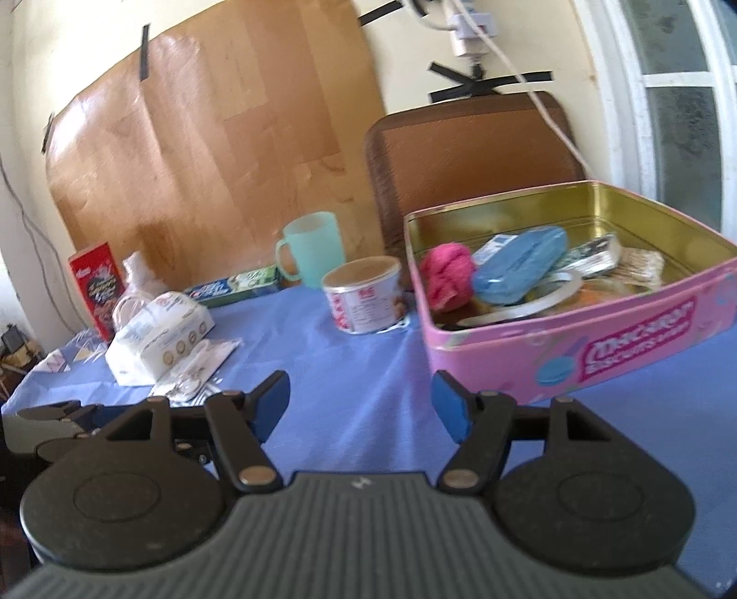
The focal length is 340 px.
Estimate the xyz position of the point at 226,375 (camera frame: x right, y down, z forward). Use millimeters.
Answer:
(-140, 86, 342)

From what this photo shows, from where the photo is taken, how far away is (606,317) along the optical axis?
0.167 metres

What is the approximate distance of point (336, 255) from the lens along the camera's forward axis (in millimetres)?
511

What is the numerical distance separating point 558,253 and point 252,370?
1.118 feet

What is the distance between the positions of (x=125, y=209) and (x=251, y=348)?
0.474m

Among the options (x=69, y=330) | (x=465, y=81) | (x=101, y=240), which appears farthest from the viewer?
(x=69, y=330)

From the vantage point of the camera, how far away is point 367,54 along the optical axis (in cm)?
45.0

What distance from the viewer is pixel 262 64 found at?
0.460 meters

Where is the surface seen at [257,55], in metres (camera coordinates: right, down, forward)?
(-0.166, -0.397, 0.453)

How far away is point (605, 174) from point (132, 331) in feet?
2.680

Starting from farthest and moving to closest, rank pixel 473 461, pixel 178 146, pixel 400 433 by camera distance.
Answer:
pixel 178 146
pixel 400 433
pixel 473 461

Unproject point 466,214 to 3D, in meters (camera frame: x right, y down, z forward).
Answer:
(0.152, -0.113, 0.457)

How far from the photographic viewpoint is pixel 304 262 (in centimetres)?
50.5

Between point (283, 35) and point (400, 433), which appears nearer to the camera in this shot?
point (400, 433)

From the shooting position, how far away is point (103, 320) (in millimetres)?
518

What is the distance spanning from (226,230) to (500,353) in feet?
1.791

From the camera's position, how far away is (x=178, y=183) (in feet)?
1.835

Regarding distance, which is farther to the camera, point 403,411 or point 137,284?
point 137,284

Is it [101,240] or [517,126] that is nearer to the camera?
[517,126]

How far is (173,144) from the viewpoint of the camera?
52.6 cm

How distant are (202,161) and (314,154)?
0.685 ft

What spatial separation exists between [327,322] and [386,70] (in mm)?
407

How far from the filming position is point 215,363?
36.6cm
